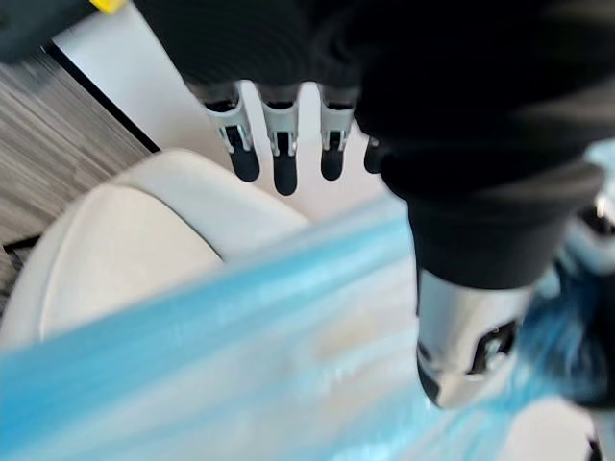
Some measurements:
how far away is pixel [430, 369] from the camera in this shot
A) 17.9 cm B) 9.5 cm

B

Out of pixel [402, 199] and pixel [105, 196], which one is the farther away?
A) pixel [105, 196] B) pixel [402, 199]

A

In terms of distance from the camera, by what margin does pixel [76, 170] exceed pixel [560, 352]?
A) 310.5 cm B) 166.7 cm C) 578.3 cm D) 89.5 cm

D

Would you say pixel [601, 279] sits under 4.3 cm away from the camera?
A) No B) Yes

A

